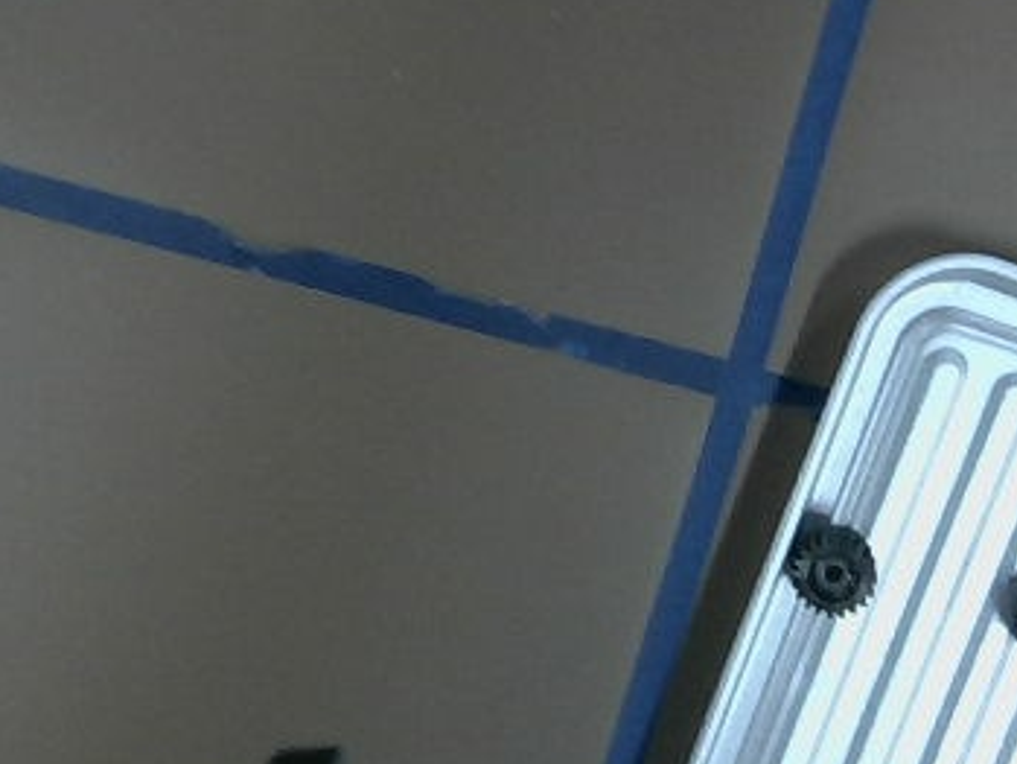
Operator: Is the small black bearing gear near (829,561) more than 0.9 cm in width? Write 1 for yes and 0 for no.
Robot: 1
